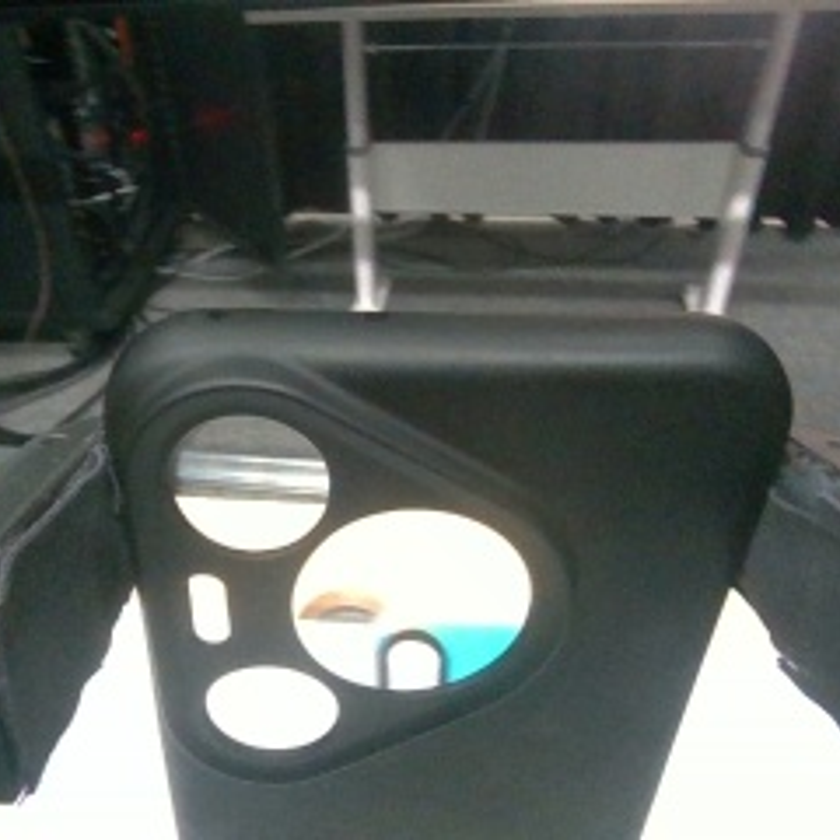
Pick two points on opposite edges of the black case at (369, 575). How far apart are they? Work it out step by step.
Actual size ≈ 6.8 cm
Edge pixels: (141, 575), (733, 575)
Apparent size = 733 - 141 = 592 px
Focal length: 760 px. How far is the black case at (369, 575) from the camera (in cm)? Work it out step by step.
Depth = focal length × actual size / apparent size = 760 × 6.8 / 592 = 8.7 cm
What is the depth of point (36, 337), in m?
1.646
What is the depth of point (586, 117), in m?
1.670
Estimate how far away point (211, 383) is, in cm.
7.9
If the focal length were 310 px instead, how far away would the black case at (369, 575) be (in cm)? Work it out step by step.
Depth = focal length × actual size / apparent size = 310 × 6.8 / 592 = 3.6 cm
